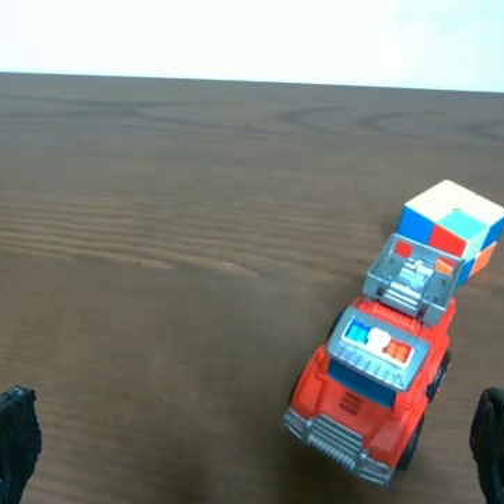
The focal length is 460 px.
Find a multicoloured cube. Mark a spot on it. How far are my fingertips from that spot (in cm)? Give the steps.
Where the fingertips would meet: pixel (243, 414), depth ~ 9.5 cm
Multicoloured cube: pixel (451, 219), depth ~ 29.4 cm
Forward = object depth - fingertip depth = 29.4 - 9.5 = 19.9 cm
Right of the fingertips ~ 13.3 cm
Down from the fingertips ~ -5.6 cm
Straight-line distance = sqrt(forward**2 + right**2 + down**2) = sqrt(19.9**2 + 13.3**2 + (-5.6)**2) = 24.6 cm
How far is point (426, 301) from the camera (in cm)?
20.5
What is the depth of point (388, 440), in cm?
19.9
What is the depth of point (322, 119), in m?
0.51
